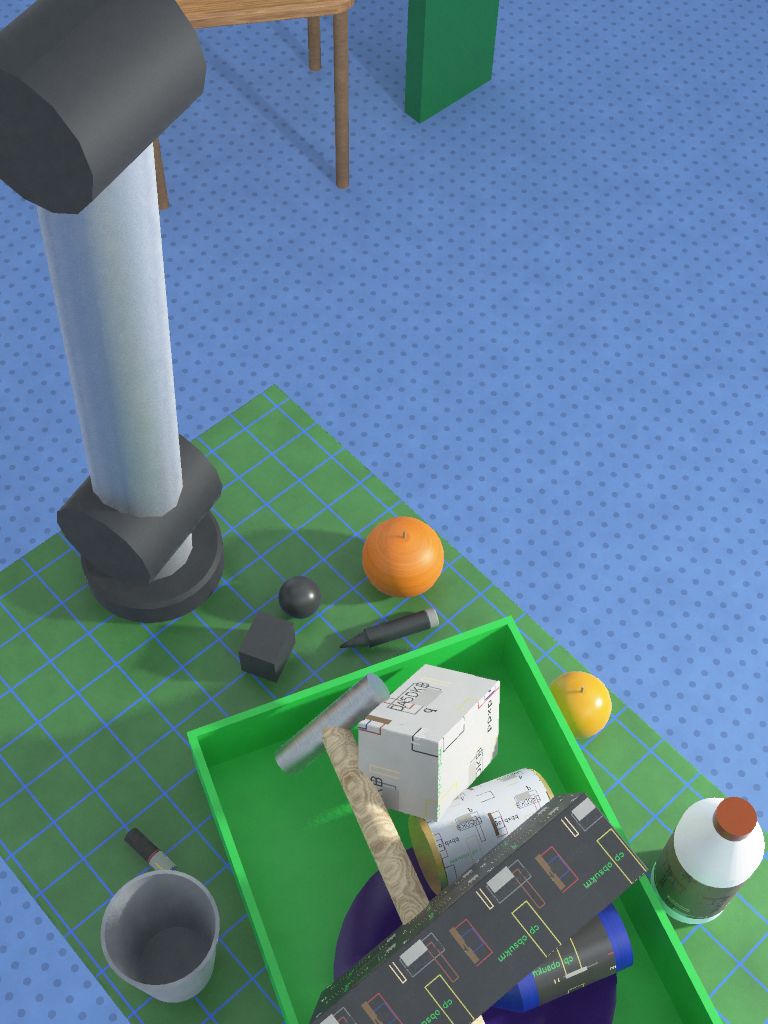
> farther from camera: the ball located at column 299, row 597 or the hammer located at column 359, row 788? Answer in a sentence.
The farther one is the ball.
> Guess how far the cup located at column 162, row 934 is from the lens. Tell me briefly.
Roughly 1092 millimetres.
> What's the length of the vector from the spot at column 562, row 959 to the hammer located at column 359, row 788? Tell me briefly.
~202 millimetres
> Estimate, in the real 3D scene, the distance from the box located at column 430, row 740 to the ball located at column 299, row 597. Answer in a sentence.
My estimate is 249 millimetres.
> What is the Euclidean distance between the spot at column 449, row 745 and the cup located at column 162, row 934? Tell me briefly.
~289 millimetres
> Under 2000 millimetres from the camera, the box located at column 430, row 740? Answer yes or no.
yes
